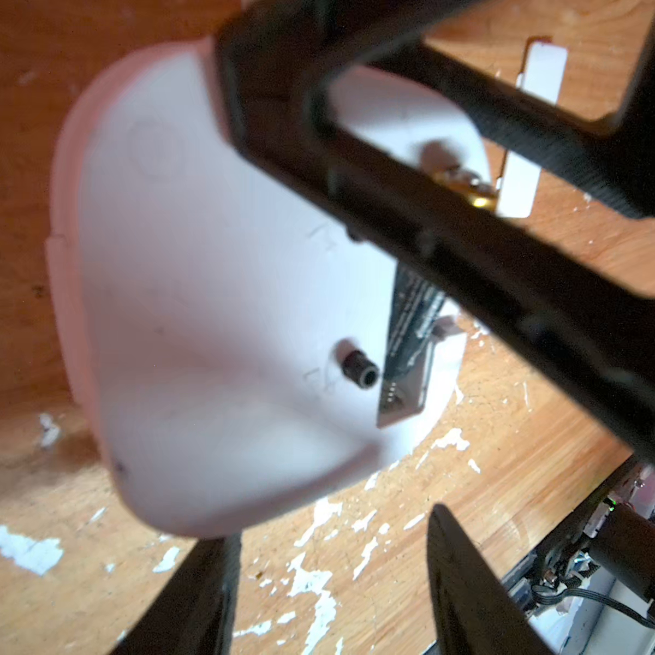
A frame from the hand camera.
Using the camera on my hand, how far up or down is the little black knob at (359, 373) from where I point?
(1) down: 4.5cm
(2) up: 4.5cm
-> (2)
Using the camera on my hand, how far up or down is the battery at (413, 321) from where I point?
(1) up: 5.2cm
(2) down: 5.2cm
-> (1)
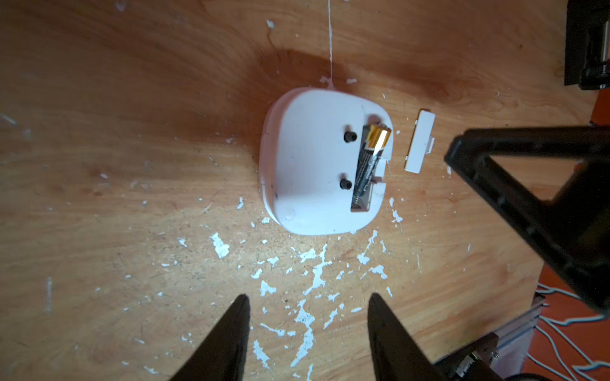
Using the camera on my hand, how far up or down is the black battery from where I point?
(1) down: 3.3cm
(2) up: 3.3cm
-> (2)
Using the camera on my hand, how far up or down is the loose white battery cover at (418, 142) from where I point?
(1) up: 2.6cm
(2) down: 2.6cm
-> (1)
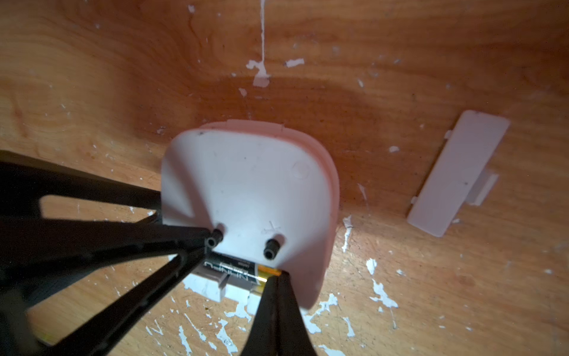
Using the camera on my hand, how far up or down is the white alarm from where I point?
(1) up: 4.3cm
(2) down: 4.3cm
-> (1)
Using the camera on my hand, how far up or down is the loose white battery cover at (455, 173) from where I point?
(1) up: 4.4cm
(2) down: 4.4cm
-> (1)
